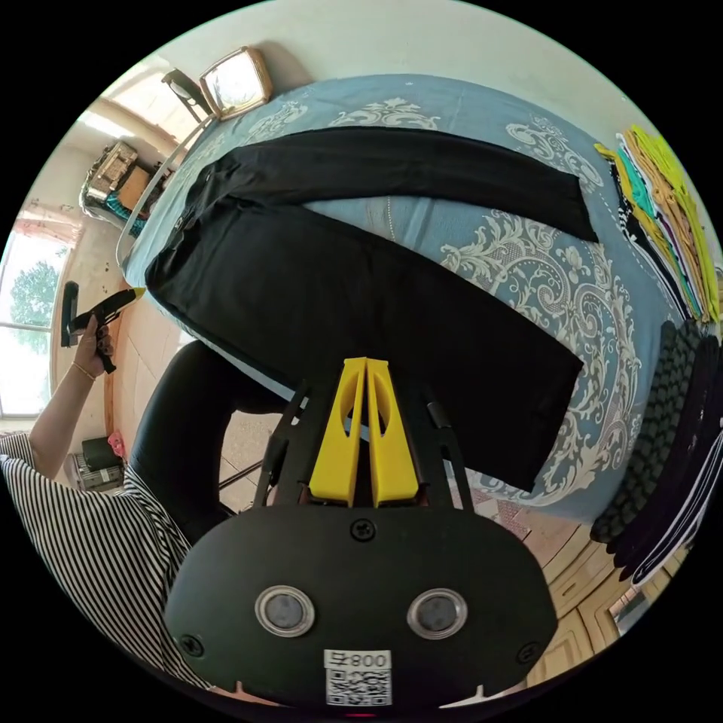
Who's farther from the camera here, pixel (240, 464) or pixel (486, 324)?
Pixel (240, 464)
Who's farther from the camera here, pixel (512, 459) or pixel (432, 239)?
Pixel (432, 239)
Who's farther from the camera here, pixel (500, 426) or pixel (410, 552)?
Pixel (500, 426)
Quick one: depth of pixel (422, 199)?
277 mm
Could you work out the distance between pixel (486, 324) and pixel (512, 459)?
187 mm
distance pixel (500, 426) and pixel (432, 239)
281 mm
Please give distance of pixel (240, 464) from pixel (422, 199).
1522 mm
